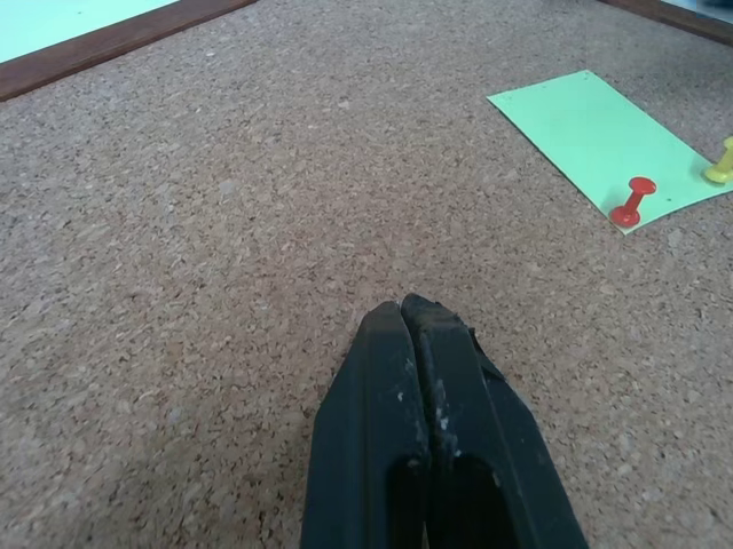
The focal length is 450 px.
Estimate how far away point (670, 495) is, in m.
0.087
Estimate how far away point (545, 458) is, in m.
0.061
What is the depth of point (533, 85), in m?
0.170
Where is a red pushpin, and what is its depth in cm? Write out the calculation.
Position in the image: (631, 201)
Edges: (619, 225), (648, 179)
Size in pixels = √((648 - 619)² + (225 - 179)²) = 54 px
Real size ≈ 1.4 cm
Depth = focal length × real size / size in pixels = 450 × 1.4 / 54 = 11.7 cm
